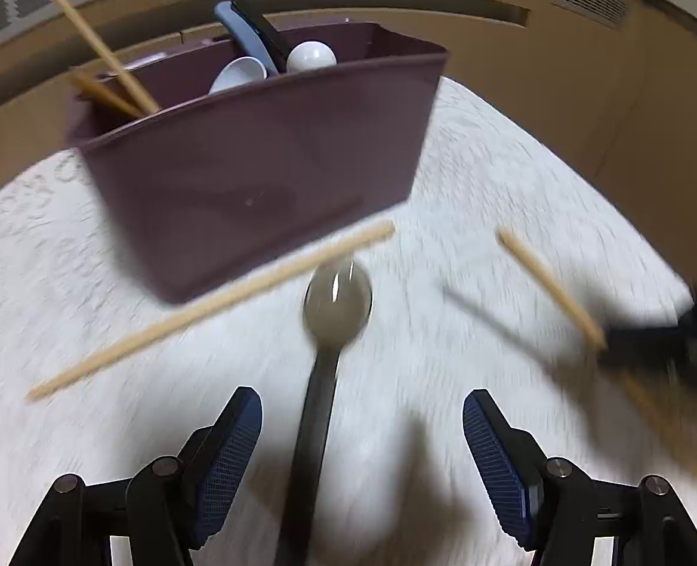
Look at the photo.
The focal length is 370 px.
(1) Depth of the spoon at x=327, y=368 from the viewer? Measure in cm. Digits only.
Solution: 16.4
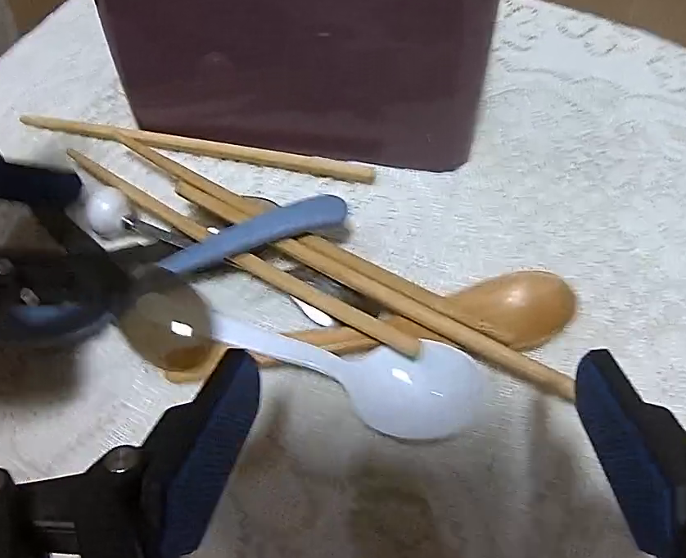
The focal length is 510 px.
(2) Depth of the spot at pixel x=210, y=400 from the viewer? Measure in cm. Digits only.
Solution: 9.3
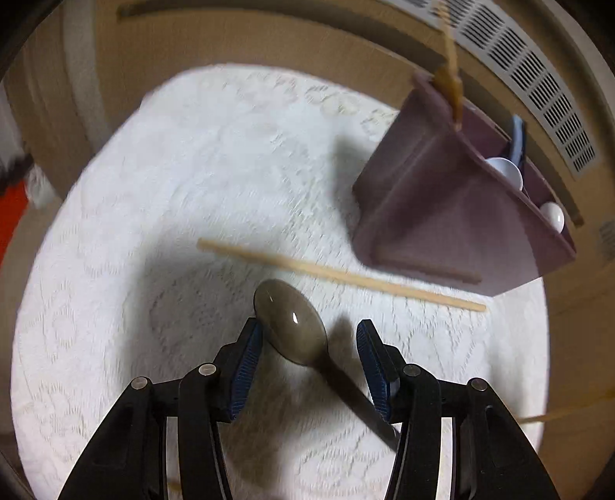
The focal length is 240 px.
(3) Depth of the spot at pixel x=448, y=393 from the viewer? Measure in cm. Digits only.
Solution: 6.4
